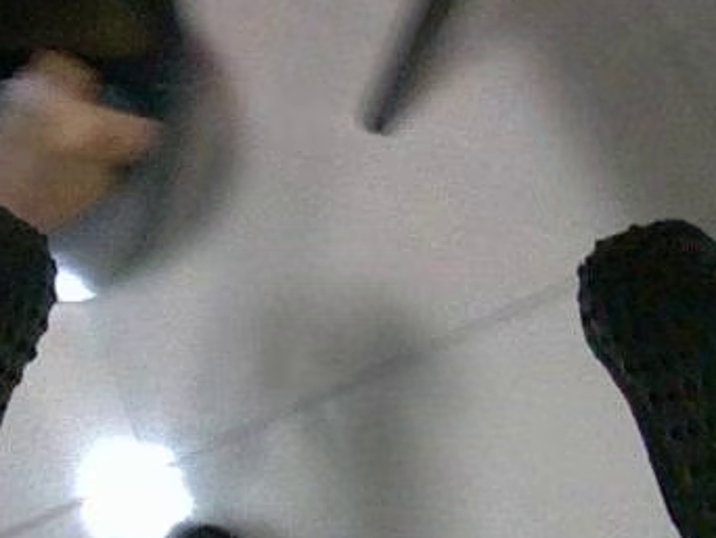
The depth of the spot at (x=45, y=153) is 62.1 centimeters.
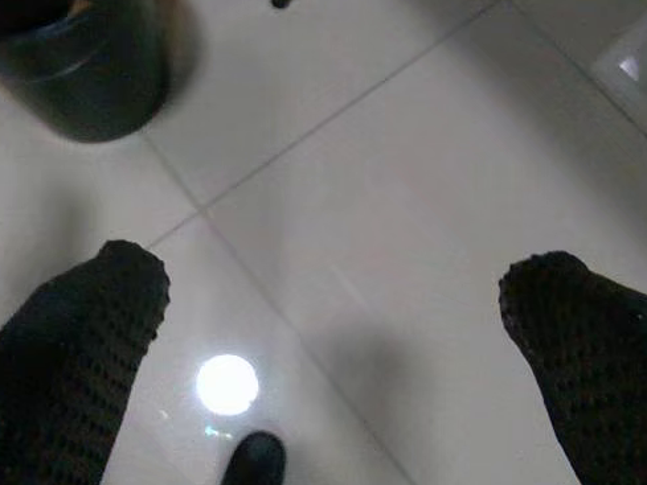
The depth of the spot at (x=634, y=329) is 7.4 centimeters.
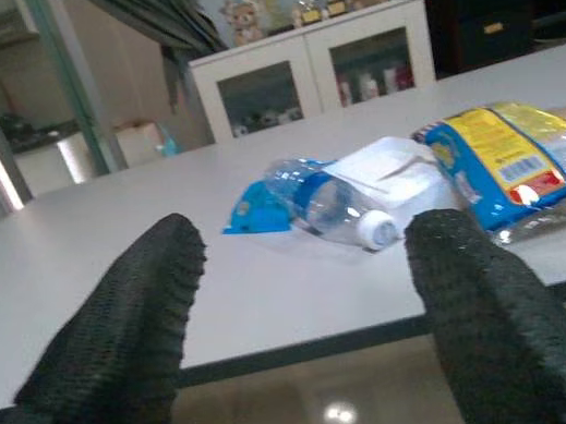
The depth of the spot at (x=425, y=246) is 9.4 centimeters.
